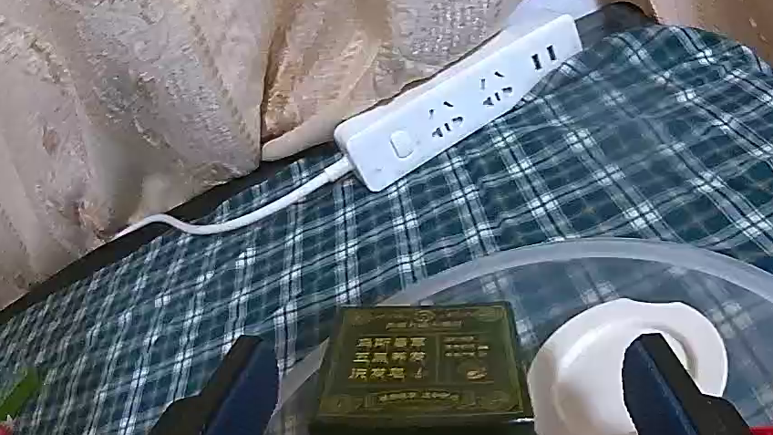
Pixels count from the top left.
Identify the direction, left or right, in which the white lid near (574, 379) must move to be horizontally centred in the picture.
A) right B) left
B
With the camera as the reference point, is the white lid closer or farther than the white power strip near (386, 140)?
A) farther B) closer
B
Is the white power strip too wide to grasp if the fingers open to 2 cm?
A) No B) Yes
B
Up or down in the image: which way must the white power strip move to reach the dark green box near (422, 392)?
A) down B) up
A
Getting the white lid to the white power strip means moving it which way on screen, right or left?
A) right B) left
B
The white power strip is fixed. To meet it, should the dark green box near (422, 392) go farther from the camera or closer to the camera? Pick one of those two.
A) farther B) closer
A
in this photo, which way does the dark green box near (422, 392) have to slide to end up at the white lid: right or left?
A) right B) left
A
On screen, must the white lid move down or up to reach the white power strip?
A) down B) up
B
